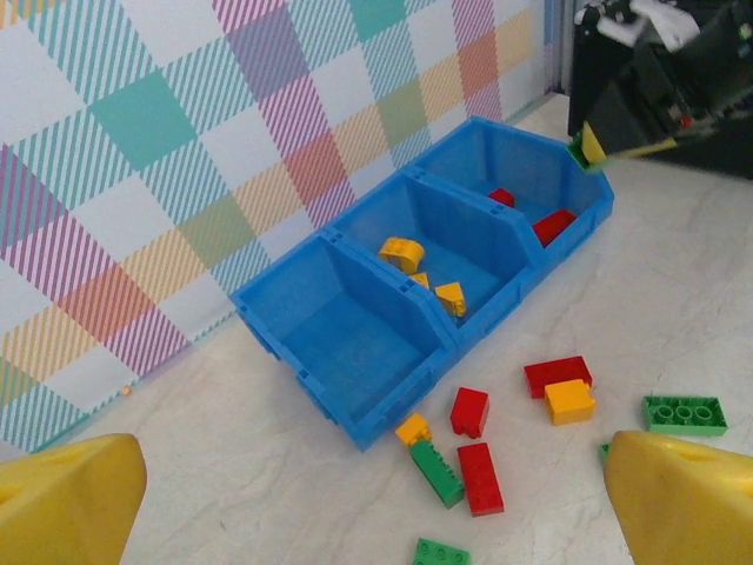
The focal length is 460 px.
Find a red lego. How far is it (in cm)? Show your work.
Location: (472, 403)
Endpoints: (464, 432), (475, 391)
Size in the image = √((475 − 464)² + (432 − 391)²) = 42 px
Physical size ≈ 4.4 cm
Distance from the camera = focal length × physical size / size in the image = 460 × 4.4 / 42 = 48.2 cm
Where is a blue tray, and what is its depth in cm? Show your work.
Location: (367, 338)
Endpoints: (372, 191), (493, 328)
Size in the image = √((493 − 372)² + (328 − 191)²) = 183 px
Physical size ≈ 24.7 cm
Distance from the camera = focal length × physical size / size in the image = 460 × 24.7 / 183 = 62.1 cm
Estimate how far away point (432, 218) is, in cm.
66.5
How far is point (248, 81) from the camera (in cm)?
58.4
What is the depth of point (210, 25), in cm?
52.7
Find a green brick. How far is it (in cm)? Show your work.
Location: (451, 489)
Endpoints: (417, 441), (458, 501)
Size in the image = √((458 − 417)² + (501 − 441)²) = 73 px
Physical size ≈ 6.8 cm
Distance from the camera = focal length × physical size / size in the image = 460 × 6.8 / 73 = 42.8 cm
